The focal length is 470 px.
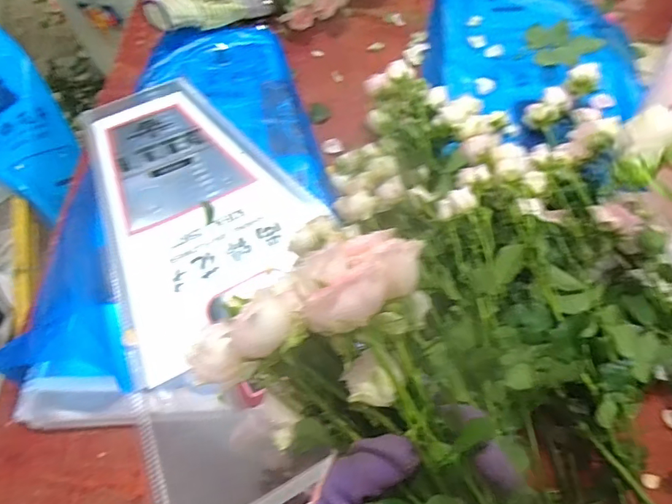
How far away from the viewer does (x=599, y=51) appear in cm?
80.3

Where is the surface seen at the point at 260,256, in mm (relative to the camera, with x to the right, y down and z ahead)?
(-95, 7, 584)

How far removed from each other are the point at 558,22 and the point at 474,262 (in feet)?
1.568

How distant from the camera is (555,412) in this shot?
1.771ft

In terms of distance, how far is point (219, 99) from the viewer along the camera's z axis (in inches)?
27.15

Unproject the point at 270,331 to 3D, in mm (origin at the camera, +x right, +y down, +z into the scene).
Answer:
(-34, 41, 240)

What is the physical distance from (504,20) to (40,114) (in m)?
0.937

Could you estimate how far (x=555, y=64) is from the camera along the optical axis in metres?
0.763

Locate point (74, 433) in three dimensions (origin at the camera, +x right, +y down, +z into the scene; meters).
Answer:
(-0.286, 0.198, 0.477)

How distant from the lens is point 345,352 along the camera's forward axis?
239mm

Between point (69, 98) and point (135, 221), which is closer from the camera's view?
point (135, 221)

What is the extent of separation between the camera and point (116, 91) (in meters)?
0.730

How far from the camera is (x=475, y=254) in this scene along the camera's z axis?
20.96 inches

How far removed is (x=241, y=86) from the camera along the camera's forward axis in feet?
2.316

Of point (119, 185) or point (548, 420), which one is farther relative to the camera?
point (119, 185)

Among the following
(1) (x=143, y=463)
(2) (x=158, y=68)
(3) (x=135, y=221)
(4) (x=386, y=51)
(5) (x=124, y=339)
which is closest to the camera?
(1) (x=143, y=463)

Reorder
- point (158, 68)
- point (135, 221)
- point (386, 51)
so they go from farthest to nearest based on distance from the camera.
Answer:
point (386, 51)
point (158, 68)
point (135, 221)

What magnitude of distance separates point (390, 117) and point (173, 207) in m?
0.321

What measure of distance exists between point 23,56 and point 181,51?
1.938ft

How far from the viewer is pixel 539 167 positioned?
1.998 ft

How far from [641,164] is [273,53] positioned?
1.865ft

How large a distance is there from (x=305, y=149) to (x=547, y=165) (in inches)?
11.97

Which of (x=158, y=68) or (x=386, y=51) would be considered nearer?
(x=158, y=68)
